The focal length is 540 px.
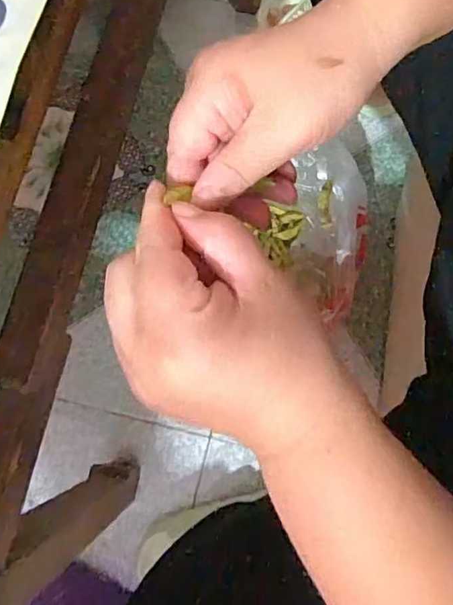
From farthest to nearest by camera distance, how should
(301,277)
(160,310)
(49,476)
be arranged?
(49,476), (301,277), (160,310)

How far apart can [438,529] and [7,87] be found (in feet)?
0.823

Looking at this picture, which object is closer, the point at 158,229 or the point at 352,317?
the point at 158,229

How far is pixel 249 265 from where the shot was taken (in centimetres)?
21.6

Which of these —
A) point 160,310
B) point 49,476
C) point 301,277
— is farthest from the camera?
point 49,476

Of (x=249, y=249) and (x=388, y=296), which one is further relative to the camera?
(x=388, y=296)

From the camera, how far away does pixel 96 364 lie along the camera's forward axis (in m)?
0.790

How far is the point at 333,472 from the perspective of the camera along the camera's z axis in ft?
0.723

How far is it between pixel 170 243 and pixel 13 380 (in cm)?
22.8

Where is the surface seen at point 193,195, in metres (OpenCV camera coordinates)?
(-0.014, -0.047, 0.234)

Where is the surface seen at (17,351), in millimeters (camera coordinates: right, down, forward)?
(-137, 28, 405)

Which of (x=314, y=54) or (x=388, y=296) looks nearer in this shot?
(x=314, y=54)

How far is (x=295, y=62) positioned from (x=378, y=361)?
1.803 ft

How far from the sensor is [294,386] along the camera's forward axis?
212mm

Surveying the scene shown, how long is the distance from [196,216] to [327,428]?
0.319 ft

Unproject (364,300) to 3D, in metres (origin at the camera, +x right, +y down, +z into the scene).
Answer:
(0.184, -0.004, 0.711)

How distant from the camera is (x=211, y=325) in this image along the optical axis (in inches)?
7.85

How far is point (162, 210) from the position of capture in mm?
224

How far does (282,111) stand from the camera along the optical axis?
8.34 inches

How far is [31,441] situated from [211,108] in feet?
0.933

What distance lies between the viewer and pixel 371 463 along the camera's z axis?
218mm

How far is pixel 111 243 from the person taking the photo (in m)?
0.781

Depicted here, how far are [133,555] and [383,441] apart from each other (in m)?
0.597
